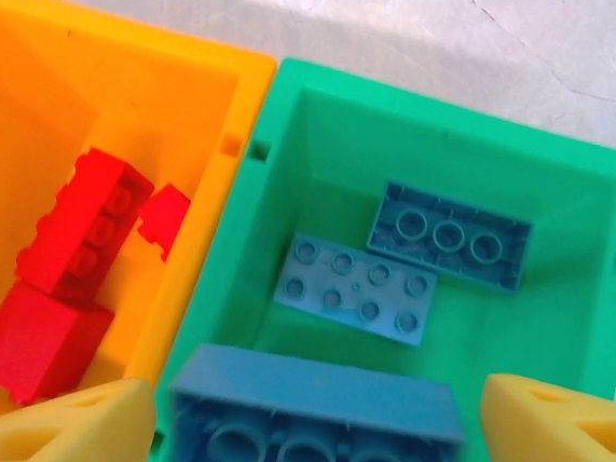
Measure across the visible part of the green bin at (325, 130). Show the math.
Real size ~ 11.9 cm
Edge pixels: (202, 271), (614, 388)
Size in the image = sqrt((614 - 202)**2 + (388 - 271)**2) = 428 px
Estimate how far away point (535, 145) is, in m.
0.129
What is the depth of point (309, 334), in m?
0.193
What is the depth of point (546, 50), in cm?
22.1
